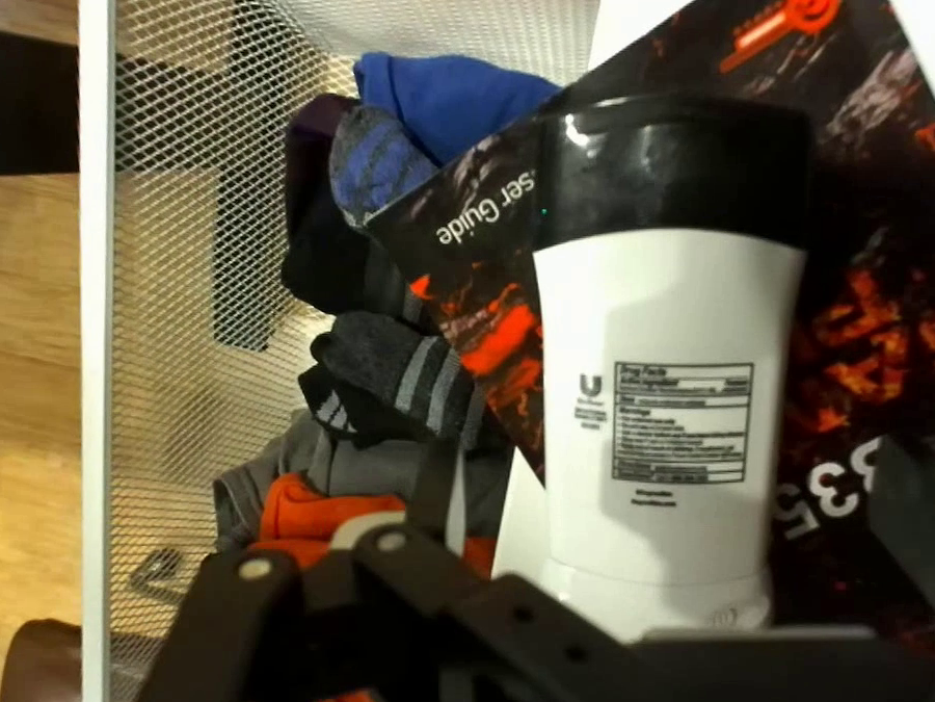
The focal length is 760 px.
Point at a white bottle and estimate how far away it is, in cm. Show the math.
Location: (666, 332)
Opposite edges: (544, 363), (785, 372)
Size in the image = √((785 − 544)² + (372 − 363)²) = 241 px
Actual size ≈ 6.2 cm
Distance from the camera = focal length × actual size / size in the image = 760 × 6.2 / 241 = 19.6 cm
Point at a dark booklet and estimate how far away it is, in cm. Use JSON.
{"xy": [879, 323], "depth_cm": 20.8}
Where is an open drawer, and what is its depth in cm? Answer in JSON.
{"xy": [97, 343], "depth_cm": 32.4}
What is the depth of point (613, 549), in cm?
20.9
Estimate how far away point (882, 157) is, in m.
0.196
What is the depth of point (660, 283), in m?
0.185
